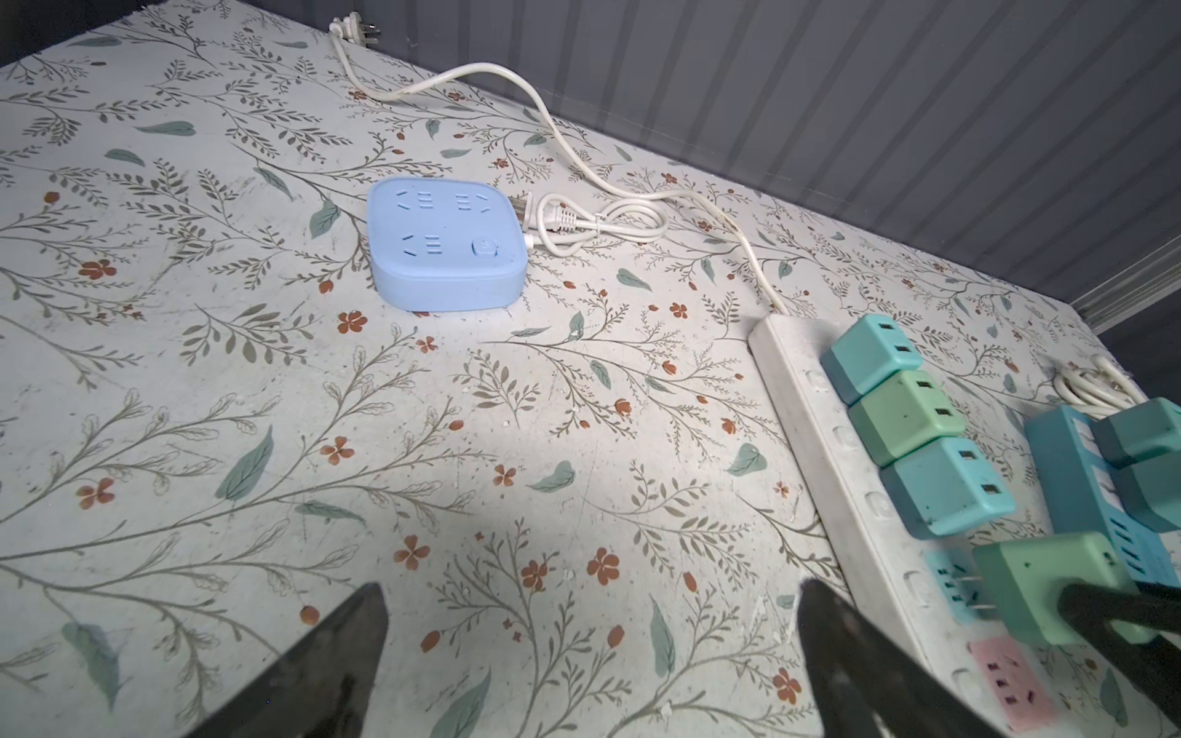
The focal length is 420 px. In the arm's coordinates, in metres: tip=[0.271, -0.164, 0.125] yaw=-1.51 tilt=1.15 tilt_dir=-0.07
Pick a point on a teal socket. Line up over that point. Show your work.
Teal socket: at (945, 575)
Where the gripper would land: (514, 663)
Gap right in the image: about 0.232 m
Gap up in the image: about 0.038 m
Image right, in the arm's axes = (cos(yaw), sin(yaw)) = (cos(-1.51), sin(-1.51)) = (0.061, -0.998)
Image up, in the arm's axes = (-sin(yaw), cos(yaw)) = (0.998, 0.061)
Move = gap right * image right + gap up * image up = 0.232 * (0.061, -0.998) + 0.038 * (0.998, 0.061) = (0.052, -0.229) m
New position = tip + move = (0.271, -0.164) + (0.052, -0.229) = (0.323, -0.393) m
Distance to move = sqrt(0.052^2 + (-0.229)^2) = 0.235 m
Lined up to begin with (within 0.02 m)? 0.235 >= 0.02, so no
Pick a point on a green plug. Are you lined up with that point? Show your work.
Green plug: at (1048, 580)
Where the gripper would land: (514, 663)
Gap right in the image: about 0.231 m
Gap up in the image: about 0.026 m
Image right, in the arm's axes = (cos(yaw), sin(yaw)) = (cos(-1.51), sin(-1.51)) = (0.061, -0.998)
Image up, in the arm's axes = (-sin(yaw), cos(yaw)) = (0.998, 0.061)
Move = gap right * image right + gap up * image up = 0.231 * (0.061, -0.998) + 0.026 * (0.998, 0.061) = (0.040, -0.229) m
New position = tip + move = (0.271, -0.164) + (0.040, -0.229) = (0.311, -0.393) m
Distance to move = sqrt(0.040^2 + (-0.229)^2) = 0.232 m
Lined up (within 0.02 m)? 0.232 >= 0.02, so no
